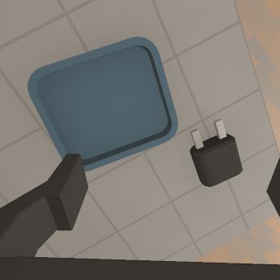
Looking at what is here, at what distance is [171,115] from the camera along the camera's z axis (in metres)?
0.176

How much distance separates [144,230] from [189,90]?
142 mm

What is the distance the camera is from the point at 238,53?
18.5 centimetres

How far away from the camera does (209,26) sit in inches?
6.89

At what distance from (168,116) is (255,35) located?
0.324ft

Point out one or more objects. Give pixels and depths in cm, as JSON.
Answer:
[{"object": "tray", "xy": [106, 102], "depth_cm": 17.9}, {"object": "plug", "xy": [215, 156], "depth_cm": 18.6}]

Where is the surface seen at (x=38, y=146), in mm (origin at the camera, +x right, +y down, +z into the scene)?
(-80, 5, 185)

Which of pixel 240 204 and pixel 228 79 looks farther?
pixel 240 204

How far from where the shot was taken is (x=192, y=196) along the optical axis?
8.70 inches

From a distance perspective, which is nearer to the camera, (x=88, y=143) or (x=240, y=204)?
(x=88, y=143)

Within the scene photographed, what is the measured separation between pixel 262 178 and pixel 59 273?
0.224 m

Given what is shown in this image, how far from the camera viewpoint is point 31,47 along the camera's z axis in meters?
0.163

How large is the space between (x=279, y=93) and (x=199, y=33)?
0.095 meters

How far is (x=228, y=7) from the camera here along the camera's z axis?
0.567 ft

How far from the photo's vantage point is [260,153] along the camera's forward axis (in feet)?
0.714

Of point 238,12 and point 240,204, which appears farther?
point 240,204

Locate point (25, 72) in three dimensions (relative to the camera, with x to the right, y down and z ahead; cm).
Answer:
(-8.1, -4.8, 16.7)

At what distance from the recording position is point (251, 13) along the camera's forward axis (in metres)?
0.177
